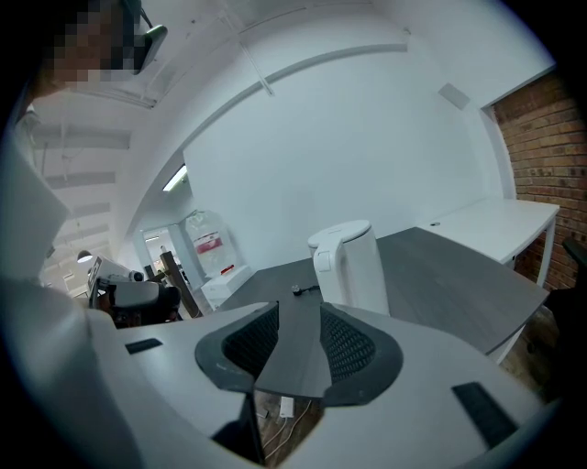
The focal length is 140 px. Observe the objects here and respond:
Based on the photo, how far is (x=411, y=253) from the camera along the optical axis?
19.40 inches

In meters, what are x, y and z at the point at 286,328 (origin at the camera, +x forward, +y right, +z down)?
(0.378, -0.027, 0.294)

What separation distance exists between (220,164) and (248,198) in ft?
1.277

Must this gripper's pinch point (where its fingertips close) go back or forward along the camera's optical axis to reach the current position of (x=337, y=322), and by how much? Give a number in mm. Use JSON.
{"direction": "back", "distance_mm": 27}

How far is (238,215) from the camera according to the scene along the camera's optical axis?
100.2 cm

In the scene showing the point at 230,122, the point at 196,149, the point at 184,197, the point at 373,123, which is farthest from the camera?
the point at 184,197

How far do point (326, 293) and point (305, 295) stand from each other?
38.6cm

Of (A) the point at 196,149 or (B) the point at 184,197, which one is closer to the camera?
(A) the point at 196,149

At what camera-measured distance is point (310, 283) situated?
23.78 inches

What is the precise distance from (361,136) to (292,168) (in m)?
0.472

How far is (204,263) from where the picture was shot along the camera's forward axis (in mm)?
818

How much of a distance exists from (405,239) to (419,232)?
0.380 feet

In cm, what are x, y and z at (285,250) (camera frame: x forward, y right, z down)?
(96.3, -6.9, 12.0)

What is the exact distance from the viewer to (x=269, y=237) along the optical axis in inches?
38.38

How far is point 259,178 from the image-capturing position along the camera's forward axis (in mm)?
898

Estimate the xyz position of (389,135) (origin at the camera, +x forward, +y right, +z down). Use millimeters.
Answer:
(634, 566, -595)

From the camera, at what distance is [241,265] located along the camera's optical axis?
3.362 feet

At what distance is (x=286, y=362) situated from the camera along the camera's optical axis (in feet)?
0.847

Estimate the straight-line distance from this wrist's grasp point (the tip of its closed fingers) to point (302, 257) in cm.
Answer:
84.8

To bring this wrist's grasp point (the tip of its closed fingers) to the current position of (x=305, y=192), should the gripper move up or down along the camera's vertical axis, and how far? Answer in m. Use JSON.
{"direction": "up", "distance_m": 0.307}

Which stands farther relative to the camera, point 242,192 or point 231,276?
point 242,192

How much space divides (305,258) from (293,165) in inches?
24.51

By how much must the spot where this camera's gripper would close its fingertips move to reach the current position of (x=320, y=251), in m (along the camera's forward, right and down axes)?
(0.078, 0.041, -0.029)

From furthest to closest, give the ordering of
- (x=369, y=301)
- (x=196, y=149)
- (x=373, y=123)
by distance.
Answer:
(x=196, y=149) → (x=373, y=123) → (x=369, y=301)

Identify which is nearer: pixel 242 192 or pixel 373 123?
pixel 373 123

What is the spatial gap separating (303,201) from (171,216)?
473.7cm

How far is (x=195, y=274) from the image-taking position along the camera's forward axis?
4075mm
